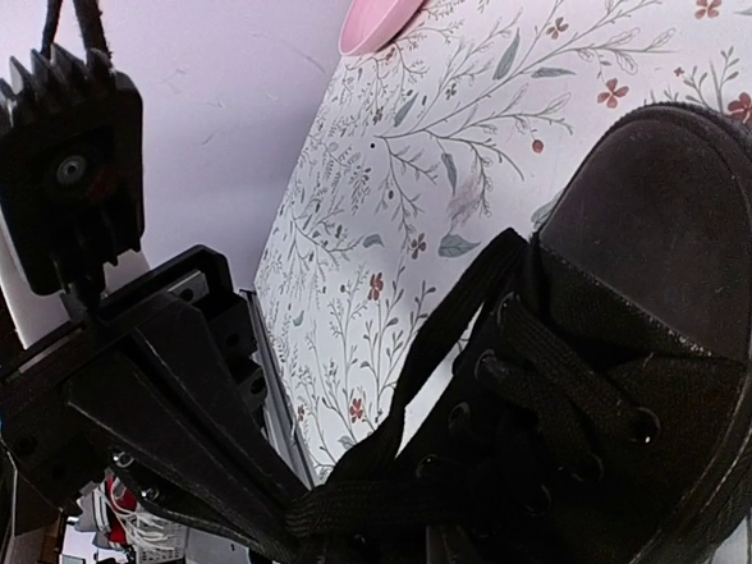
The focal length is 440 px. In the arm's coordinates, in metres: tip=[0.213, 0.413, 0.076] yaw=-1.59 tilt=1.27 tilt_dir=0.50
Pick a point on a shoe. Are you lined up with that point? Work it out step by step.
Shoe: pixel (603, 435)
Going straight down, the gripper lands at: (402, 527)
Offset right in the image ≈ 0.043 m
Offset up in the image ≈ 0.015 m
Image right, in the arm's axes = (cos(yaw), sin(yaw)) = (cos(-1.59), sin(-1.59)) = (-0.019, -1.000)
Image up, in the arm's axes = (-sin(yaw), cos(yaw)) = (1.000, -0.019)
Move = offset right · image right + offset up · image up = 0.043 · (-0.019, -1.000) + 0.015 · (1.000, -0.019) = (0.014, -0.043) m
Goal = tip + move = (0.213, 0.413) + (0.014, -0.043) = (0.227, 0.370) m
Length of the move = √(0.014² + (-0.043)²) = 0.045 m
Lined up (within 0.02 m)? 0.045 ≥ 0.02, so no
